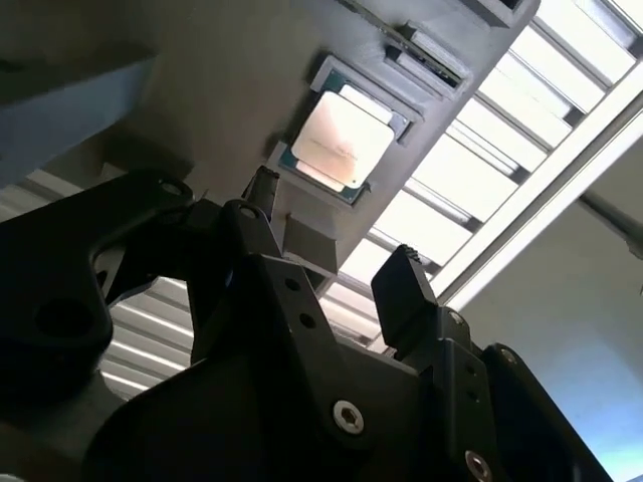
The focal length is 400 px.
depth to the surface at (519, 146) - 226 millimeters.
the surface at (128, 74) depth (from camera) - 166 millimeters.
the surface at (363, 158) distance from lens - 205 millimeters.
more remote of the surface at (299, 247) and the surface at (307, 368) - The surface at (299, 247).
nearer to lens (the surface at (82, 245) / the surface at (339, 224)) - The surface at (82, 245).
estimated 3D distance, the surface at (299, 247) to the surface at (82, 245) - 148 millimeters.
